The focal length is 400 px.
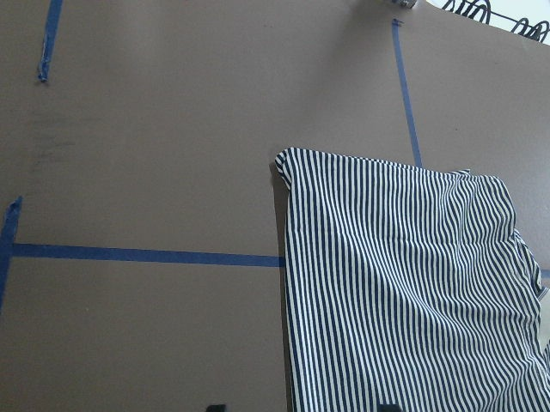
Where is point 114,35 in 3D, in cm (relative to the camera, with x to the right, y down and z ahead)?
(-15.6, -16.7, 38.6)

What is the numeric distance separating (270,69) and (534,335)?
0.409 metres

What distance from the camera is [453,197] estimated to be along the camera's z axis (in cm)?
46.4

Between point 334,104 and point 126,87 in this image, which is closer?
point 126,87

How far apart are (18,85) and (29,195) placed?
10.1cm

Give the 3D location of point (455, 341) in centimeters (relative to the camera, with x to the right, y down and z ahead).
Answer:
(17.7, 13.1, 39.4)

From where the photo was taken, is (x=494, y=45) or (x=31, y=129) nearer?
(x=31, y=129)

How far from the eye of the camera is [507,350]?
1.353ft

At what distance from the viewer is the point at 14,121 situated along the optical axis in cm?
32.6

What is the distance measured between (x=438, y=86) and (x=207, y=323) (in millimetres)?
427

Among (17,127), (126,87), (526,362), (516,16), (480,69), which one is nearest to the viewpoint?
(17,127)

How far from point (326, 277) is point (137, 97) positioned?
9.59 inches

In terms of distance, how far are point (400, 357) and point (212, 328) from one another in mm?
178

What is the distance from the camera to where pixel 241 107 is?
0.410 meters

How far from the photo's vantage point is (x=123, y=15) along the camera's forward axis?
0.398 meters

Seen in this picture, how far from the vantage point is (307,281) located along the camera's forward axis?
36.5 cm

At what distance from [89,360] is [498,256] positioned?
1.414 ft

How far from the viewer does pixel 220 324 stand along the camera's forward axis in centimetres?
32.8

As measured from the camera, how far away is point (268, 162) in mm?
398

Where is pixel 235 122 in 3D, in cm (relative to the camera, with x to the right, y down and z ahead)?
(-4.0, -8.6, 40.1)

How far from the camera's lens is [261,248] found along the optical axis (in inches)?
14.34

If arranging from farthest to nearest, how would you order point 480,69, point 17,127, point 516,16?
1. point 516,16
2. point 480,69
3. point 17,127

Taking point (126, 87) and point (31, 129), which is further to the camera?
point (126, 87)
